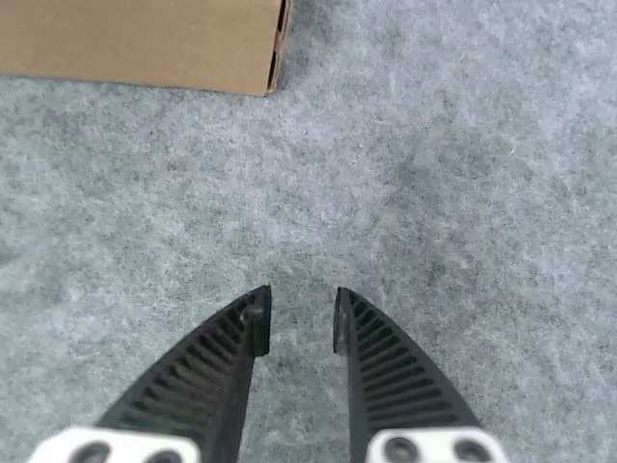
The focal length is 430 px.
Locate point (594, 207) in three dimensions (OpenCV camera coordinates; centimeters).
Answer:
(11.3, -1.0, 17.8)

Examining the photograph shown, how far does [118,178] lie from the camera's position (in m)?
0.150

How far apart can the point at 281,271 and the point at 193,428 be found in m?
0.075

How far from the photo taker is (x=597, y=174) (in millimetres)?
182

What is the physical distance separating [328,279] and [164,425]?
3.21 inches

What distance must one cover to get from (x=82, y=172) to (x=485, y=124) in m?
0.153

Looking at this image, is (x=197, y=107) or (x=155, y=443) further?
(x=197, y=107)

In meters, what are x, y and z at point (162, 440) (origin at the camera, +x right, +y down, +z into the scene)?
(-0.026, 0.035, 0.073)

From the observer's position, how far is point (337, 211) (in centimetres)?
15.9

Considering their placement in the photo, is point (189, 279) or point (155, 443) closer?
point (155, 443)

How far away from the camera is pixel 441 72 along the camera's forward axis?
179 mm

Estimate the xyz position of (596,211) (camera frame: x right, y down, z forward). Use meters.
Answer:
(0.114, -0.008, 0.178)

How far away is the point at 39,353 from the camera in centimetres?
13.6

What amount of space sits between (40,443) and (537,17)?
251 mm

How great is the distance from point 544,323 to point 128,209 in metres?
0.156

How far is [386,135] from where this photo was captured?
169 mm

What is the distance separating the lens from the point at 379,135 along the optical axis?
168 millimetres

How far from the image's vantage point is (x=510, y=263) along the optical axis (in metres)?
0.166

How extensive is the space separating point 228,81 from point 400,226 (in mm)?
81

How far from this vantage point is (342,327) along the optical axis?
11.2cm

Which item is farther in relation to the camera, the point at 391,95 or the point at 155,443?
the point at 391,95
